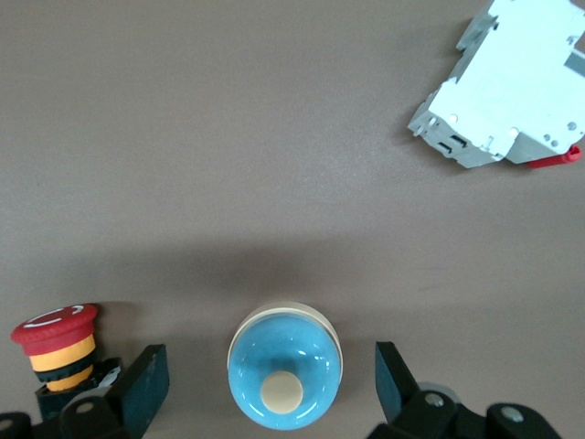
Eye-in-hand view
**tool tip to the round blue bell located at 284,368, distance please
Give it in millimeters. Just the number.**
13

